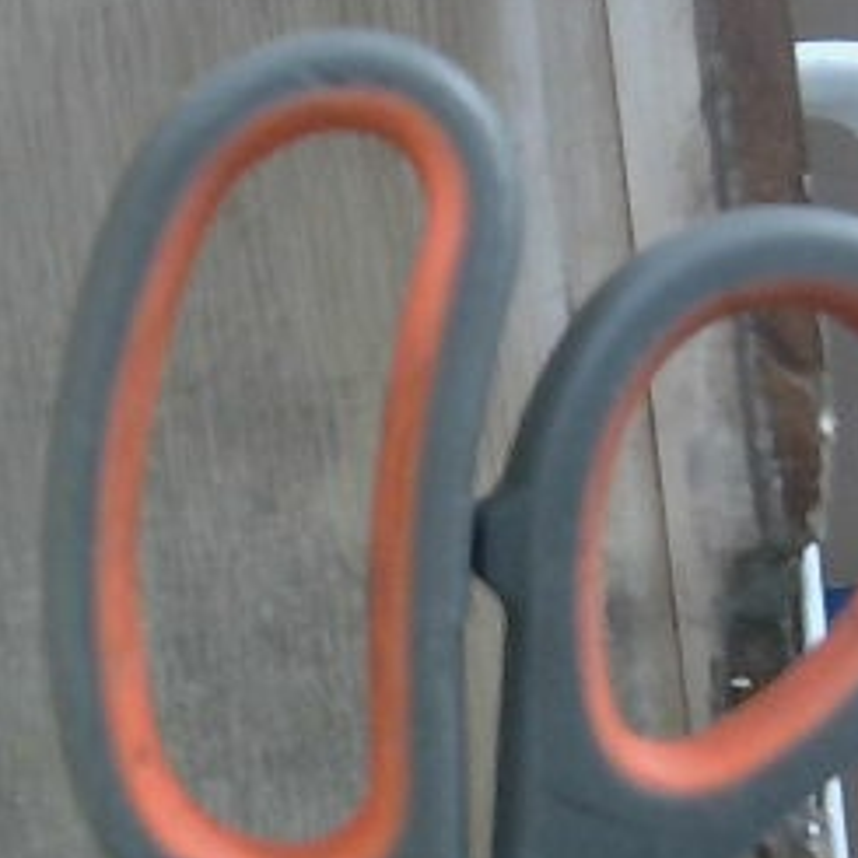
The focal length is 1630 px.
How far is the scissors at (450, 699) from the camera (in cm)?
13.6
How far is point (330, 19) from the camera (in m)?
0.231
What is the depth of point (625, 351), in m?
0.131
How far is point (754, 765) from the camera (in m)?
0.134
